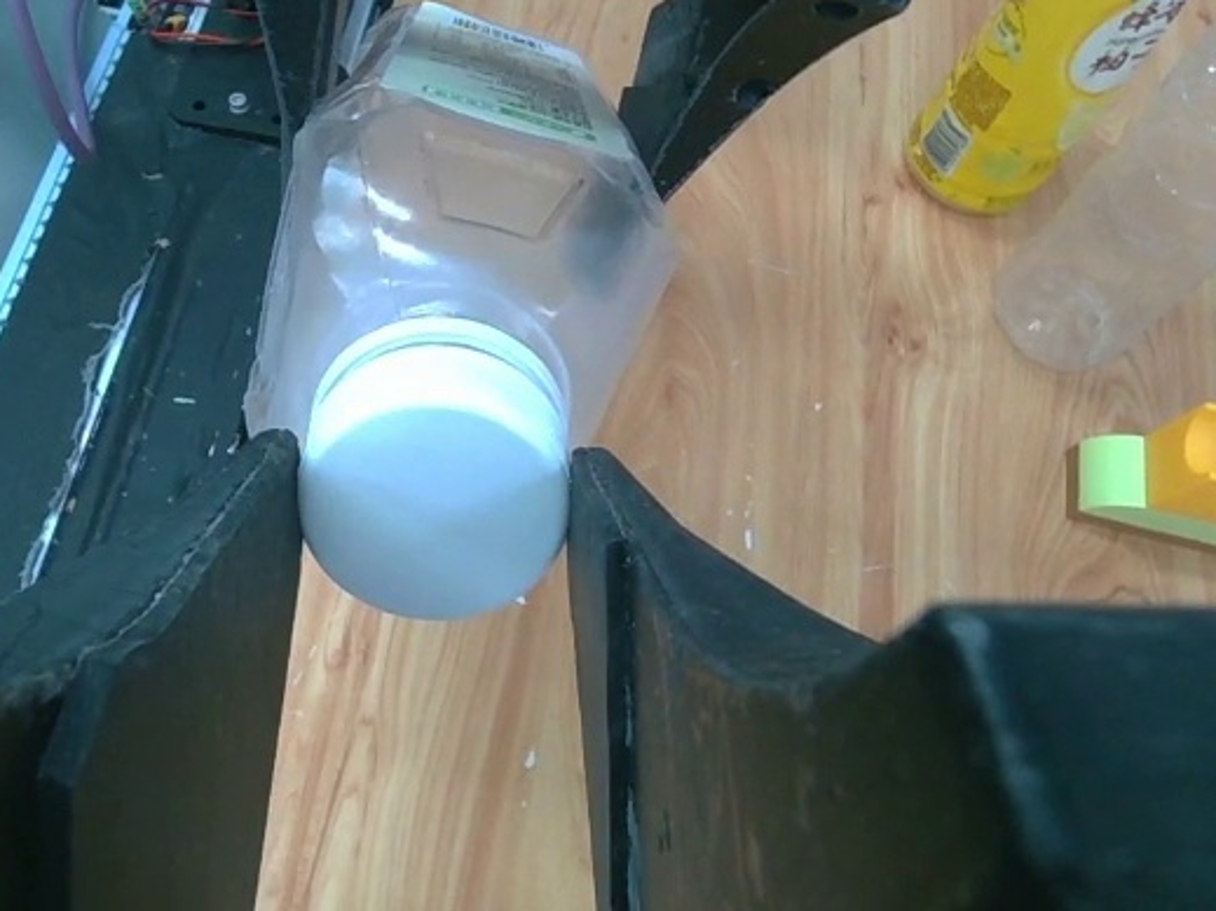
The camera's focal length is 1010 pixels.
(1) Which half of a non-mirrored copy of this photo contains the slim yellow bottle at pixel x=1074, y=31, left or right?
Solution: right
(2) From the camera's angle, does the slim yellow bottle at pixel x=1074, y=31 head right if it's pushed away from the white cap at pixel x=432, y=471?
Solution: yes
